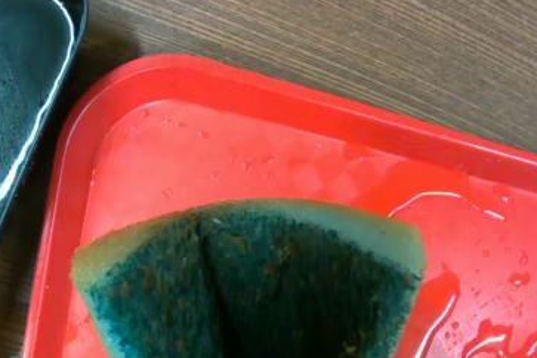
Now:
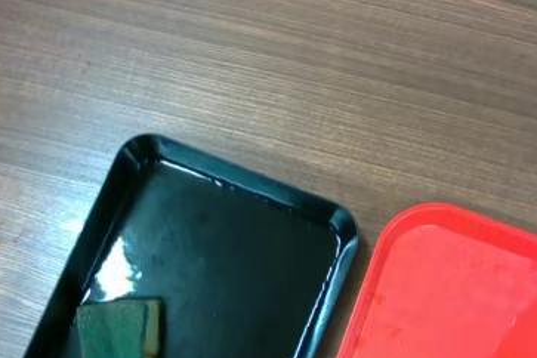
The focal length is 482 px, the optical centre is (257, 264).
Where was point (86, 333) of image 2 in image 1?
out of view
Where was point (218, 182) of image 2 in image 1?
out of view
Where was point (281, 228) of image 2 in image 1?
out of view
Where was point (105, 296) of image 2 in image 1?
out of view
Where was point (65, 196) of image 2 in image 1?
out of view
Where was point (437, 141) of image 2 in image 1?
out of view
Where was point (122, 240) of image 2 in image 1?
out of view
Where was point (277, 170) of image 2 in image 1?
out of view
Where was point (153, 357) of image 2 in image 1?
out of view
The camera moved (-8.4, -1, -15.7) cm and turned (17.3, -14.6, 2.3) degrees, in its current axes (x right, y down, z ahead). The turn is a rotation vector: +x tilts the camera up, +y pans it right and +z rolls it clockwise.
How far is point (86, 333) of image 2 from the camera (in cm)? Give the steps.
Same point in image 1: out of view, so can't triangulate
Depth ≈ 36.0 cm
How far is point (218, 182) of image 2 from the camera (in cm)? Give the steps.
Same point in image 1: out of view, so can't triangulate
Depth ≈ 38.2 cm
